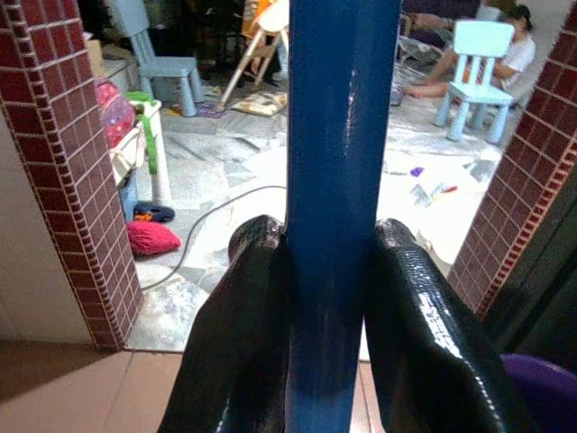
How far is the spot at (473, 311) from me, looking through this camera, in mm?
Estimated at 881 millimetres.
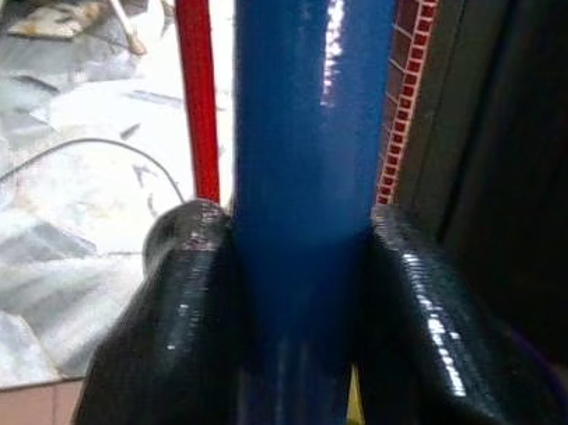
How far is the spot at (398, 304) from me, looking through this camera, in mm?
Estimated at 71 millimetres.
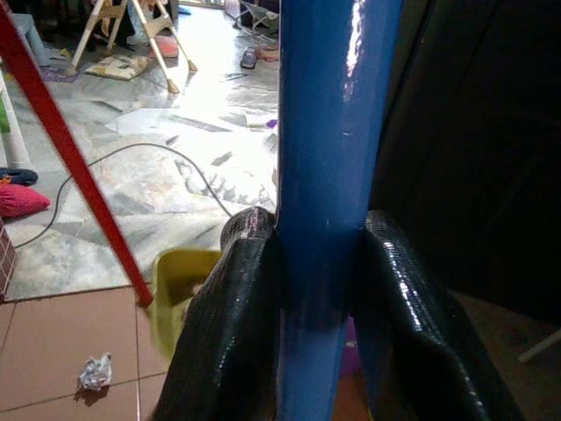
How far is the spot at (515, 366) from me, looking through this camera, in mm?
Estimated at 980 millimetres.
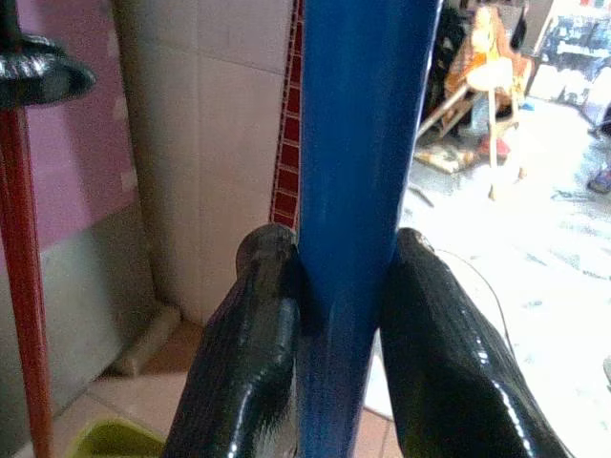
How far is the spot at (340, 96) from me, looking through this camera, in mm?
Estimated at 62 millimetres.
